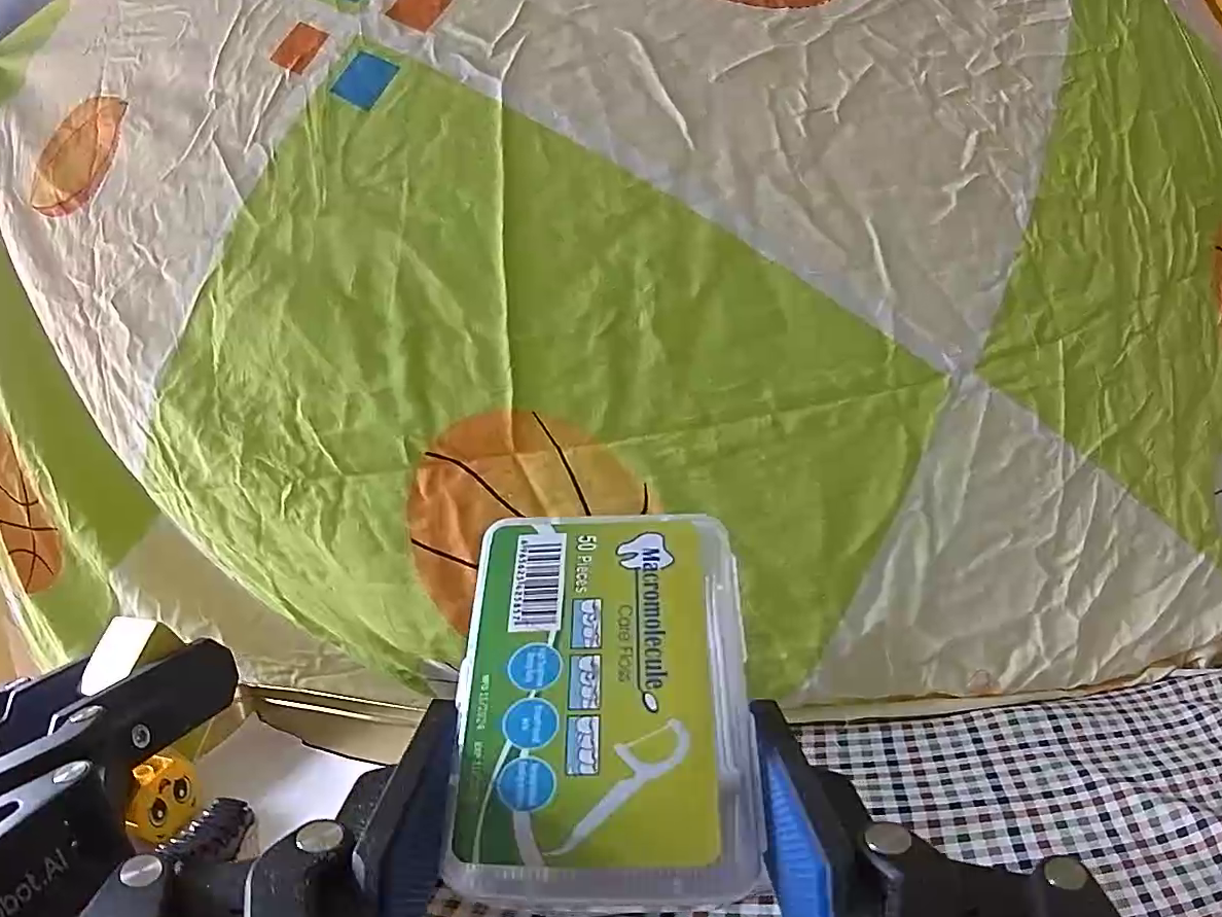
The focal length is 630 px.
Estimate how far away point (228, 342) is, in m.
0.337
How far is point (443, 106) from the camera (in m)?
0.292
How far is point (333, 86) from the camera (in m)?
0.293
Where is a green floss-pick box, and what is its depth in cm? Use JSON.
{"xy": [605, 768], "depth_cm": 9.7}
